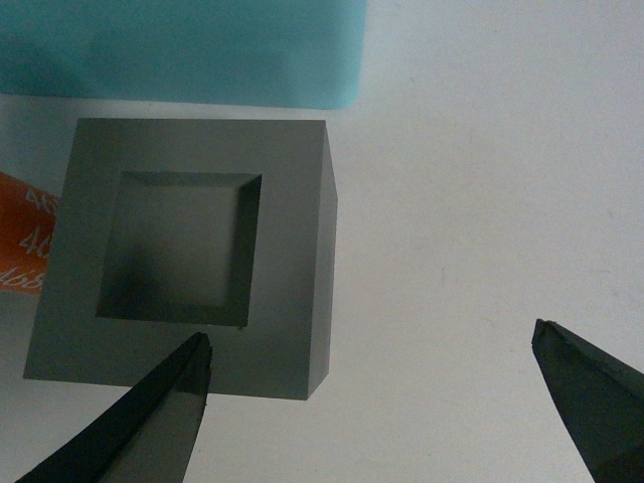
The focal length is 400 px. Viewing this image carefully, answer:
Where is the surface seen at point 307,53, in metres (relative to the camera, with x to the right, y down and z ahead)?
(-0.007, -0.082, 0.170)

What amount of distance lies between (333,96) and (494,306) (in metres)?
0.14

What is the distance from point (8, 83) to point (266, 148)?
190 mm

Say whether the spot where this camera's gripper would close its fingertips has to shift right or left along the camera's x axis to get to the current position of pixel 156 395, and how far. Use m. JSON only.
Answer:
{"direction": "left", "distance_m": 0.040}

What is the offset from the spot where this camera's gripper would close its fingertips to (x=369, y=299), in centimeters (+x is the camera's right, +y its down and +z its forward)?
(1.6, 0.5, 10.4)

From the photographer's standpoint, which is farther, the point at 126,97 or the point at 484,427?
the point at 126,97

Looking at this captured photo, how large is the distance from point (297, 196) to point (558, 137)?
16.5 centimetres

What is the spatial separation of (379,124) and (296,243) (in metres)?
0.12

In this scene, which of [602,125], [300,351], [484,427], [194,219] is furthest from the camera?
[602,125]

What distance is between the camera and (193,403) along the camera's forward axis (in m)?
0.09

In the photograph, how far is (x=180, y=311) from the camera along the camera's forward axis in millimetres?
132

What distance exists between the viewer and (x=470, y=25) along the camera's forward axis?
0.768 ft

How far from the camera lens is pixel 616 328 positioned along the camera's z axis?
0.19m

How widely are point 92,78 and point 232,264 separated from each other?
0.495 ft

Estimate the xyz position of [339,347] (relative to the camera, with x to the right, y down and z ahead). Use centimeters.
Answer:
(0.8, 5.1, 20.0)

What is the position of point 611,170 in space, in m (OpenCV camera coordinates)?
(0.151, -0.040, 0.208)

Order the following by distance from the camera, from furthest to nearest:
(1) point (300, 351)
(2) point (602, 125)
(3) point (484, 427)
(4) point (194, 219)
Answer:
(2) point (602, 125)
(3) point (484, 427)
(4) point (194, 219)
(1) point (300, 351)

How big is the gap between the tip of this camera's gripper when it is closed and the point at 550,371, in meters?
0.05

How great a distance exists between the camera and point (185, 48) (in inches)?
6.86

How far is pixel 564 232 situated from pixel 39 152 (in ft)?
0.97

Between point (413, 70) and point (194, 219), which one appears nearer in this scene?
point (194, 219)

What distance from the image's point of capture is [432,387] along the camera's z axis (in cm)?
19.3

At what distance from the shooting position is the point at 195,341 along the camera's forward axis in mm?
93

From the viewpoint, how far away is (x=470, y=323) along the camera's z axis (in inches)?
7.77

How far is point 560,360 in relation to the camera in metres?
0.09

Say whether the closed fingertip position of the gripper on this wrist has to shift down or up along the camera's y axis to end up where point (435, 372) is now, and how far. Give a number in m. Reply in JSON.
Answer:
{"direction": "down", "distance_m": 0.039}

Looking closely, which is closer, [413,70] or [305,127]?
[305,127]
